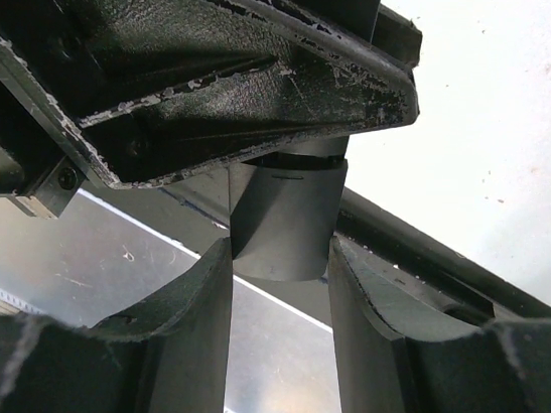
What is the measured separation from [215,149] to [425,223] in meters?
0.238

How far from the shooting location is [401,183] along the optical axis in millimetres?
275

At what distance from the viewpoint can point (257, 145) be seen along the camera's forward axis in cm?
8.8

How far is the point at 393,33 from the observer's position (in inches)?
3.53

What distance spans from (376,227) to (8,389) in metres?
0.294

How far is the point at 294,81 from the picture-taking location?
77 millimetres

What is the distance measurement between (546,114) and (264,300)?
0.980ft

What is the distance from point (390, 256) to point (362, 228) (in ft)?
0.115

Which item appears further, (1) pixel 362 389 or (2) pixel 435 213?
(2) pixel 435 213

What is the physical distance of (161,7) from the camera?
72 mm

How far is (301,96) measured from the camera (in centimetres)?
7.9

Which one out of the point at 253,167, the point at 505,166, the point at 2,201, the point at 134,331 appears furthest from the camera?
the point at 2,201

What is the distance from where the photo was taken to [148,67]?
8.1 cm

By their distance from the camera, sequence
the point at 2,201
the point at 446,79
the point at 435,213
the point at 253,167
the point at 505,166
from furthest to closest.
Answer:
the point at 2,201 > the point at 435,213 > the point at 505,166 > the point at 446,79 > the point at 253,167

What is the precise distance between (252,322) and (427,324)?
15.89 inches

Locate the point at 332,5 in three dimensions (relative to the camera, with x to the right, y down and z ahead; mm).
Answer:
(13, -44, 85)

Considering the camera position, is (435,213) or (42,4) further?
(435,213)

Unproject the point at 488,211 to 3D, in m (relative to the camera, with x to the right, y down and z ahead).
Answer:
(0.147, 0.003, 0.268)

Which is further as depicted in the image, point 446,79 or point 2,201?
point 2,201

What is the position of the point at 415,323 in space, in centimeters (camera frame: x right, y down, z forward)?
(2.5, 2.1, 6.9)

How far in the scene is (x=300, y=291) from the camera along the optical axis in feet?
1.251

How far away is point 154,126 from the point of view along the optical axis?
3.67 inches
